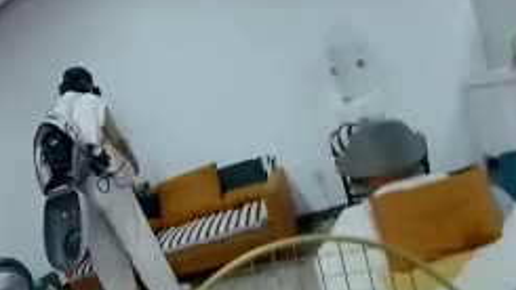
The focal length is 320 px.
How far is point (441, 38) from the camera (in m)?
2.281
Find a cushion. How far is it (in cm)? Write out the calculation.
Pixel: (443, 217)
Edge pixels: (380, 234), (494, 202)
Span in the image = sqrt((494 - 380)**2 + (234 - 202)**2) = 118 px
Physical span ~ 52.1 cm
Distance = focal length * physical span / span in the image = 320 * 52.1 / 118 = 141.3 cm
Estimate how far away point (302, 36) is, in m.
2.277
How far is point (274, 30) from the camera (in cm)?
226.3
